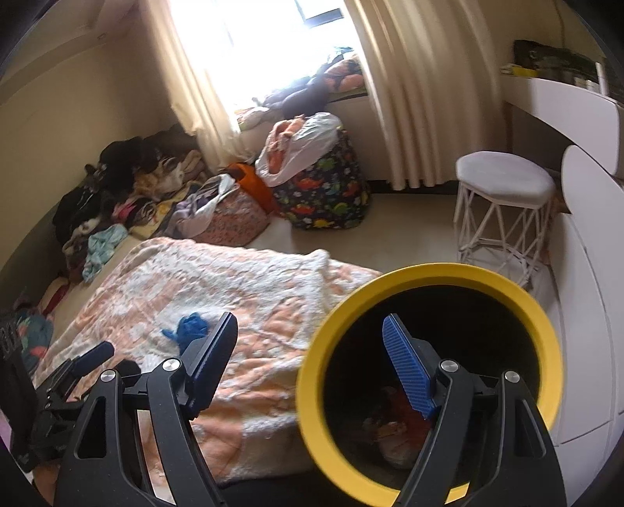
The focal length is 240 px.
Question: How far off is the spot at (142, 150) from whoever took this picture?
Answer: 126.2 centimetres

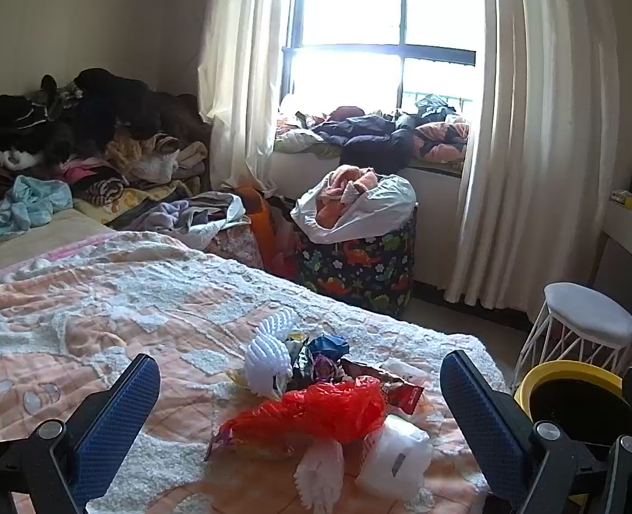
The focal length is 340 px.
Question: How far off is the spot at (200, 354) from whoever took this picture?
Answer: 39.7 centimetres

